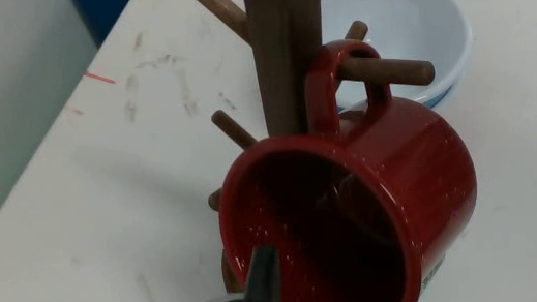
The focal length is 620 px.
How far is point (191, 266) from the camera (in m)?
0.520
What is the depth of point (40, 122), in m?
0.813
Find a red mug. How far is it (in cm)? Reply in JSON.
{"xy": [362, 201], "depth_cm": 33.5}
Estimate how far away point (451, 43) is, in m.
0.497
